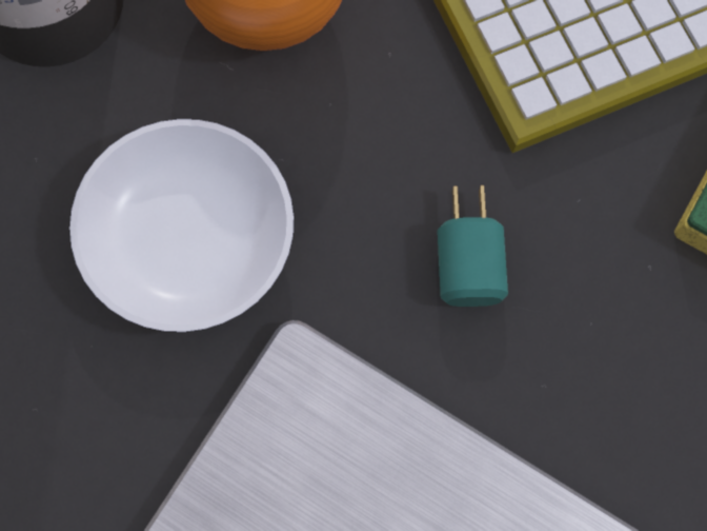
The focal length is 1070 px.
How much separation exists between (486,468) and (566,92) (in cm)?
18.4

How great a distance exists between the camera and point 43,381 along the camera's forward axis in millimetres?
487

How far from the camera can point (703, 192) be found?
501 millimetres

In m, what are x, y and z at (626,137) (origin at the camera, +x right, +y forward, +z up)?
(0.135, 0.533, 0.063)

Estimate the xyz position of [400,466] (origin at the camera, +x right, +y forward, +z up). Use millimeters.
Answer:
(21, 472, -88)

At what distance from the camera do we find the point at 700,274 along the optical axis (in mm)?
515

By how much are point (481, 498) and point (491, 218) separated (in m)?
0.127

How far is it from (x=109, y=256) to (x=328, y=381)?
118mm

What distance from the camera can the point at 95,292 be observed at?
477 millimetres

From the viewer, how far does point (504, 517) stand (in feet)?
1.535

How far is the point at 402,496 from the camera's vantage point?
1.537ft

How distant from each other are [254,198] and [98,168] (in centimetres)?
7.4

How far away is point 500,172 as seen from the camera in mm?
525

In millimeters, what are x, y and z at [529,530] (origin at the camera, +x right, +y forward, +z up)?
(76, 467, -115)

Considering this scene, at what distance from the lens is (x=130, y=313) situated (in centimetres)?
47.5

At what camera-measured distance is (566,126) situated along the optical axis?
0.524 m
